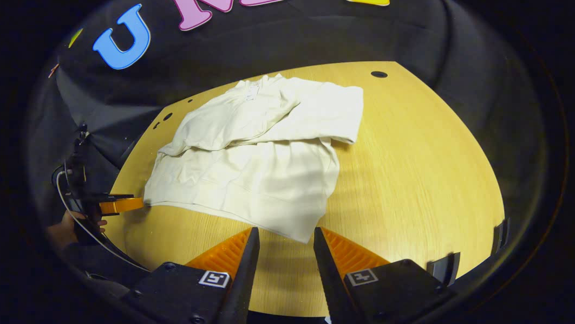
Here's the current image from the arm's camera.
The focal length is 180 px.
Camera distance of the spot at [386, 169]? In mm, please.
about 261 millimeters

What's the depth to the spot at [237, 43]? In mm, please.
about 438 millimeters

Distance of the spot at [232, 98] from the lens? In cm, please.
about 52.4 centimeters

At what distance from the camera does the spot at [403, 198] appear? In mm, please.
about 221 millimeters

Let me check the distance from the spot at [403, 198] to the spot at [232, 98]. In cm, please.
about 55.8 centimeters

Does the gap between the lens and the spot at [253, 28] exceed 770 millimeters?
nope

